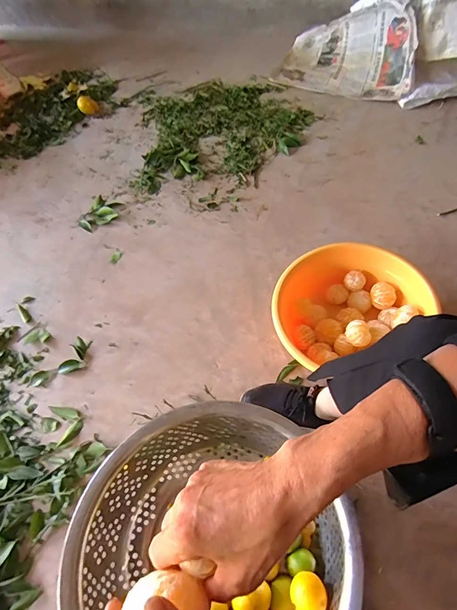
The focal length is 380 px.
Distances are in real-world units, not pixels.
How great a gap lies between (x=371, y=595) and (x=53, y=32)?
7.628 ft

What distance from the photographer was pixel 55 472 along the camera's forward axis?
2.446 feet

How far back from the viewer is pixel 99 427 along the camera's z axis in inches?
30.89

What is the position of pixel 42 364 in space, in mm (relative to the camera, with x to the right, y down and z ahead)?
(-418, 136, 889)

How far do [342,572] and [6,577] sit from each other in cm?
56.4

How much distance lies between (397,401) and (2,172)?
1.437 meters

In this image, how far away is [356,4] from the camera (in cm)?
135.8

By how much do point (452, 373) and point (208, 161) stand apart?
109.6cm

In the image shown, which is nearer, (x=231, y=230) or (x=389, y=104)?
(x=231, y=230)

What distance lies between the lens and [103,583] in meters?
0.575

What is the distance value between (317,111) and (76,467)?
4.151 feet

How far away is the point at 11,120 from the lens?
1440 millimetres

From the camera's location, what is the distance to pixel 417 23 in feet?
3.881

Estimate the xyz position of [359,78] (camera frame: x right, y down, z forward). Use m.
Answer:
(0.461, -0.789, 1.306)

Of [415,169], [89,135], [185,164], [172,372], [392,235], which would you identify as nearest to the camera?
[172,372]

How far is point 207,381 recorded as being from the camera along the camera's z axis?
803 mm

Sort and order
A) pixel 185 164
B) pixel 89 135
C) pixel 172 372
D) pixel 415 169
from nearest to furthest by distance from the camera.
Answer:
1. pixel 172 372
2. pixel 415 169
3. pixel 185 164
4. pixel 89 135

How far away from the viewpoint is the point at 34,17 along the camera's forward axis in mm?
1849

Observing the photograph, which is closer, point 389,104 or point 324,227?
point 324,227

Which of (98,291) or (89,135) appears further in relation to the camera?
(89,135)

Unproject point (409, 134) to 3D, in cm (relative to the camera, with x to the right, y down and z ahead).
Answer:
(58.0, -54.2, 116.9)

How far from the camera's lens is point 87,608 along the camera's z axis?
0.528 m

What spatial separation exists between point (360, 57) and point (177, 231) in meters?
0.922
